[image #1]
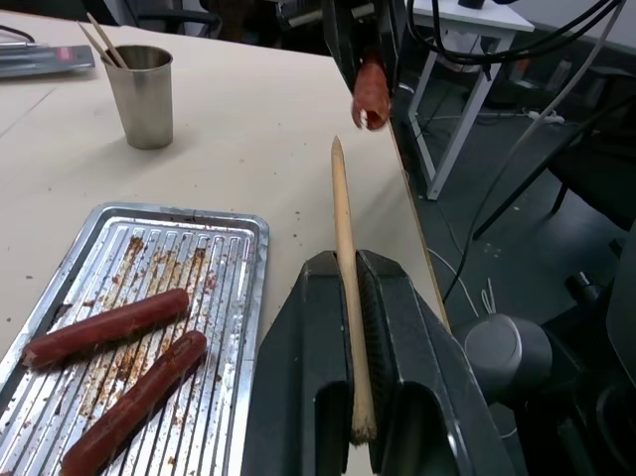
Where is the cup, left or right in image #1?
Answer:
left
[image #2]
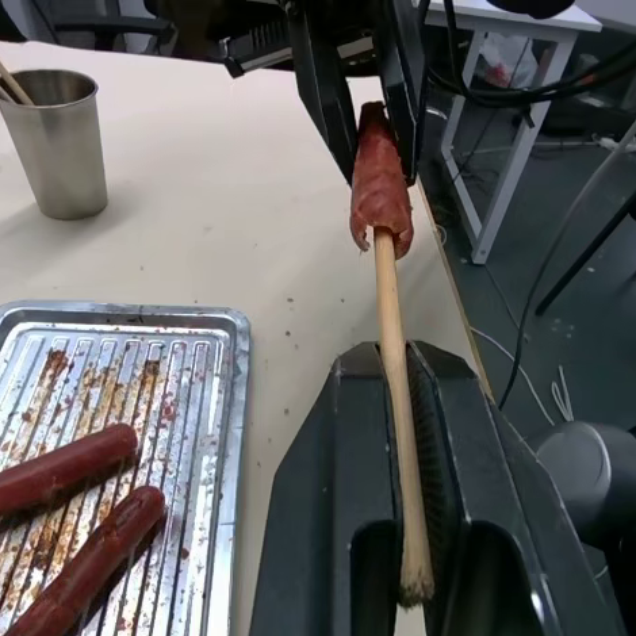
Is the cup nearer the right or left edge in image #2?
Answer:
left
